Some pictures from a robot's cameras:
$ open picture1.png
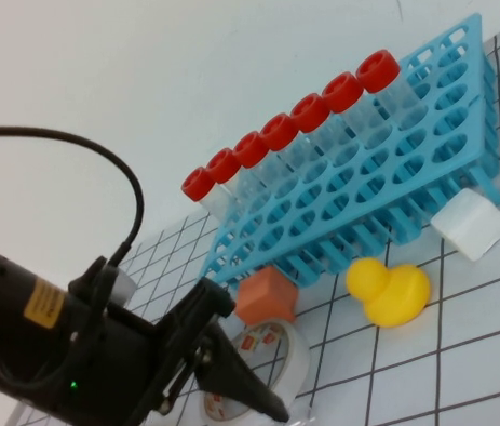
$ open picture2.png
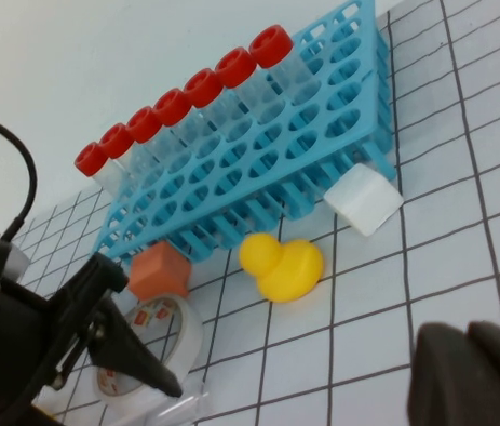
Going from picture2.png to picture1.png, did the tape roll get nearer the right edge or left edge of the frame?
right edge
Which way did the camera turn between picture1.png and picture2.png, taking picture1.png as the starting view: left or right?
right
